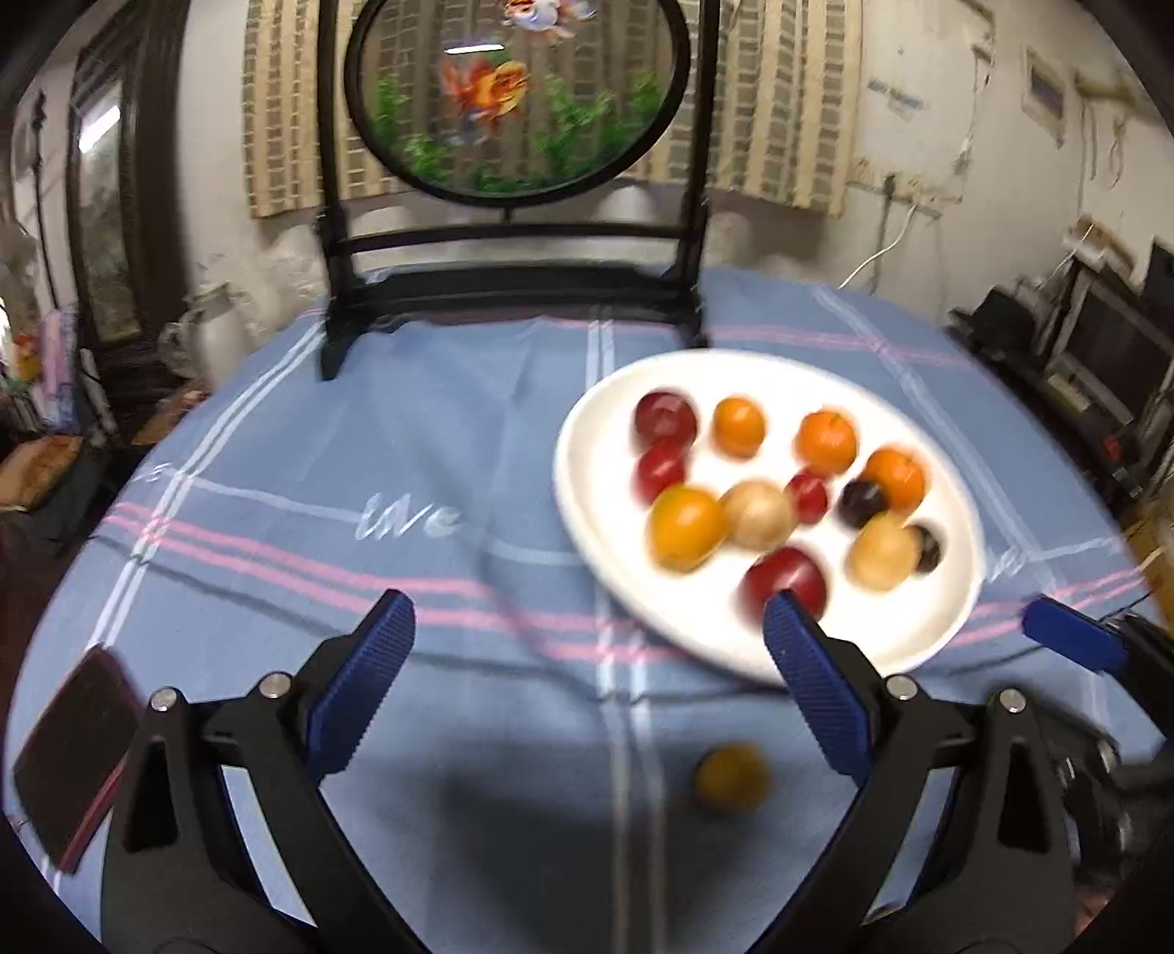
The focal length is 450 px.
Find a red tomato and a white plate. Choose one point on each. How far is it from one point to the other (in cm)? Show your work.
Red tomato: pixel (662, 465), depth ≈ 22.9 cm
White plate: pixel (899, 627), depth ≈ 17.5 cm
Offset across the image ≈ 14.3 cm
Depth offset = 22.9 − 17.5 = 5.4 cm
Straight-line distance = √(offset across the image² + depth offset²) = √(14.3² + 5.4²) = 15.3 cm
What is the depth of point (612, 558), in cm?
19.8
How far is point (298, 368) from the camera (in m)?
0.352
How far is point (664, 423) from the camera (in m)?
0.246
